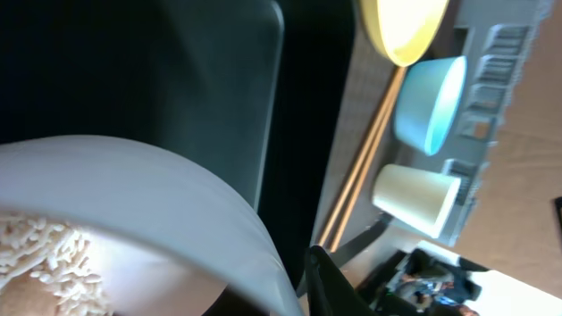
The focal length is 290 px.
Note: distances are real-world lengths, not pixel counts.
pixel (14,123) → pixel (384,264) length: 609 mm
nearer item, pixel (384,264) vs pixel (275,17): pixel (275,17)
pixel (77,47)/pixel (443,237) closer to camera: pixel (77,47)
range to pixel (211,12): 129 mm
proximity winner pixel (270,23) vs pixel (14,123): pixel (14,123)
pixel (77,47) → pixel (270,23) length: 95 mm
